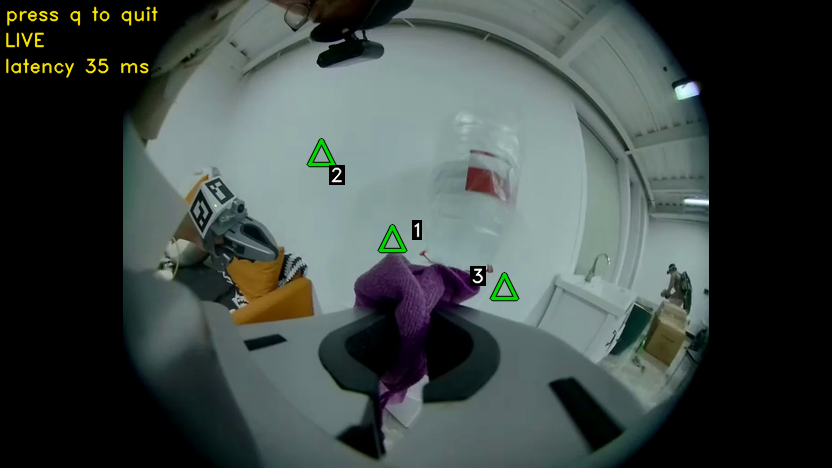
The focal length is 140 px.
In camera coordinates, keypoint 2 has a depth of 22.8 inches.
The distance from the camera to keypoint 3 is 25.7 inches.
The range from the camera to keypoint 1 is 24.9 inches.
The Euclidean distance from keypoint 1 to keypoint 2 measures 23.3 inches.
